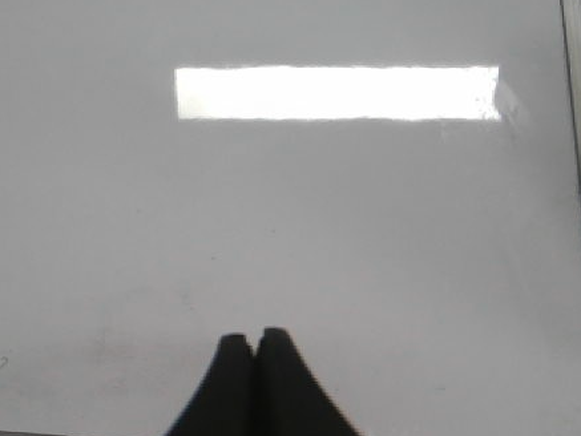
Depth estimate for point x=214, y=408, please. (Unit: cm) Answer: 8.7
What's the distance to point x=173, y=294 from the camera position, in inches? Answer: 10.1
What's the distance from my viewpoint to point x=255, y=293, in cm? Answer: 25.8
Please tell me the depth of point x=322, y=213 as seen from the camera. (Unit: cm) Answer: 26.7
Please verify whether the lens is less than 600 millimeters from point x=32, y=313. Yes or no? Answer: Yes
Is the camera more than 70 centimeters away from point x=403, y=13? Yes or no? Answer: No
